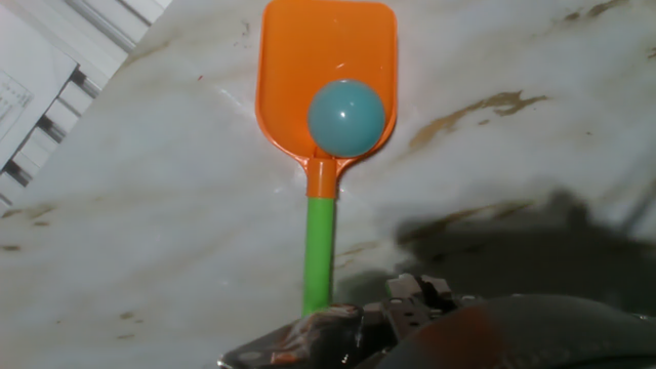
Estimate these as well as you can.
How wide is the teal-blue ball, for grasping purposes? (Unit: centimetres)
5.3 centimeters

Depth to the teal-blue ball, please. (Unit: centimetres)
30.5 centimeters

